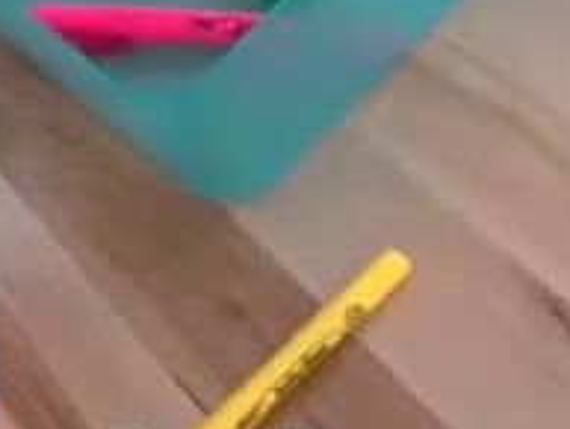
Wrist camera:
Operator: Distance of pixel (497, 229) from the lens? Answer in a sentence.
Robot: Pixel (497, 229) sits 27 cm from the camera.
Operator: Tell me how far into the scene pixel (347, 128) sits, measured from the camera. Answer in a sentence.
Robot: Seen from the camera, pixel (347, 128) lies at a depth of 30 cm.
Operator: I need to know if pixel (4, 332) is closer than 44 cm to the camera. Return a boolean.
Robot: True
